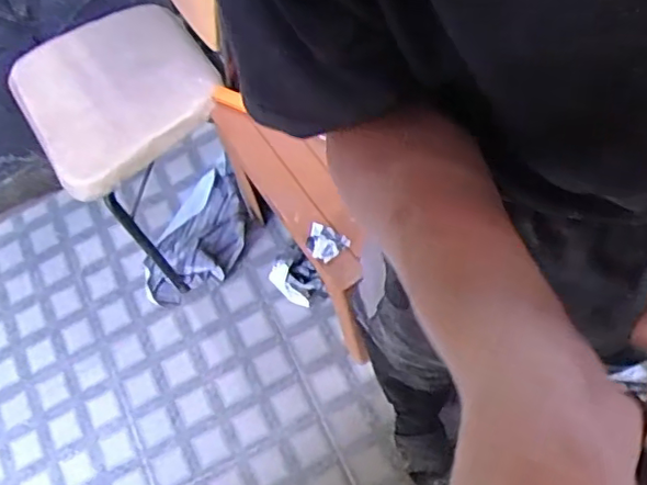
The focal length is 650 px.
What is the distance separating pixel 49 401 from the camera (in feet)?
4.889

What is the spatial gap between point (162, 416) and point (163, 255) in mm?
377

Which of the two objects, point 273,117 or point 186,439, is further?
point 186,439

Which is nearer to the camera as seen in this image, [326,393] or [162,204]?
[326,393]

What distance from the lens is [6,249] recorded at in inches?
63.01

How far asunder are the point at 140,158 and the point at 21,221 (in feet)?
2.007

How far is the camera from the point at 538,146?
34.7 cm

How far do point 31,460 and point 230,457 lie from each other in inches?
17.27

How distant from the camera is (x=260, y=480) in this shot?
1.386m

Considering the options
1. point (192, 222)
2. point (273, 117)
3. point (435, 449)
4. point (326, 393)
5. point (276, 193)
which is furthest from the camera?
point (192, 222)

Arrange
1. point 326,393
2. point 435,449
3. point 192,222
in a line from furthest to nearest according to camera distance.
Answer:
1. point 192,222
2. point 326,393
3. point 435,449

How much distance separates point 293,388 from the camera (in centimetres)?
147.6

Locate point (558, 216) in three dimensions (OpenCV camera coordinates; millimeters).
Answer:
(163, -18, 450)

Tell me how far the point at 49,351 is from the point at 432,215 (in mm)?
1470

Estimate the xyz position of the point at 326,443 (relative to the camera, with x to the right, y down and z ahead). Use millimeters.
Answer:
(6, 441, 1425)

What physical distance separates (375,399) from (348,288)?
0.465 meters

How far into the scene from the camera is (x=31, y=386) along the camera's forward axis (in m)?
1.512

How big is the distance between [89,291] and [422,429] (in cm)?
86.6

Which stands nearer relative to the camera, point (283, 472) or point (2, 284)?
point (283, 472)

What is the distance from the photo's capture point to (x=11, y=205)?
1.620 m

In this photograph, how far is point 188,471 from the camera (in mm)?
1394

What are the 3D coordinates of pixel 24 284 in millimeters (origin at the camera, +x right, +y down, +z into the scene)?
(-730, 103, 1589)

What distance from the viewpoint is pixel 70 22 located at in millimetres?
1343
